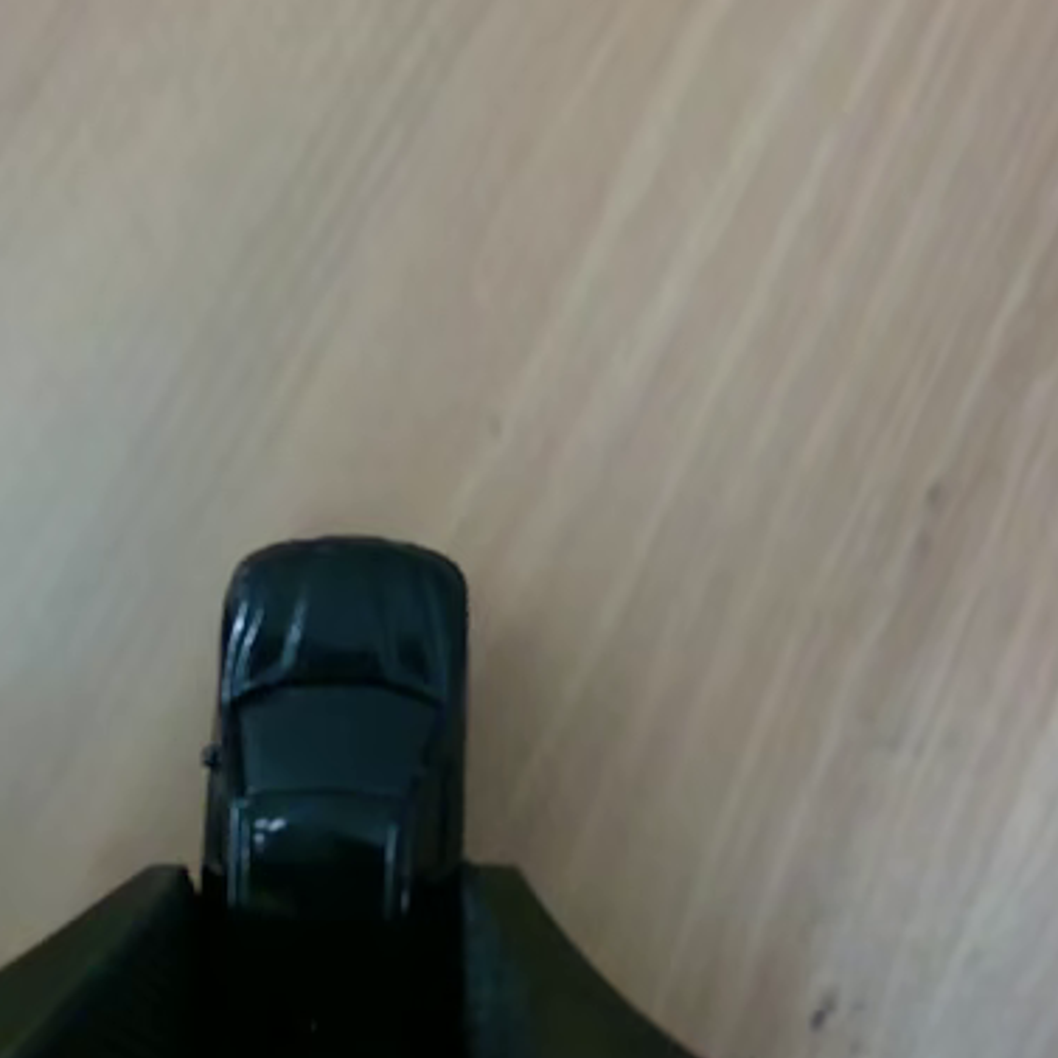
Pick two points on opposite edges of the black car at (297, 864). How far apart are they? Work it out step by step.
Physical span ≈ 2.6 cm
Endpoints: (203, 862), (458, 868)
Apparent span = √((458 - 203)² + (868 - 862)²) = 255 px
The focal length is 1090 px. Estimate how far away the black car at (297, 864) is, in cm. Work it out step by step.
Depth = focal length × physical span / apparent span = 1090 × 2.6 / 255 = 11.1 cm
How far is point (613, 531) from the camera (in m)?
0.142
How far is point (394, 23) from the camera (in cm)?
15.5
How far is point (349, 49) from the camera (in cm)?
15.4
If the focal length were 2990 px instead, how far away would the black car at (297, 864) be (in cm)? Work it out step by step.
Depth = focal length × physical span / apparent span = 2990 × 2.6 / 255 = 30.5 cm
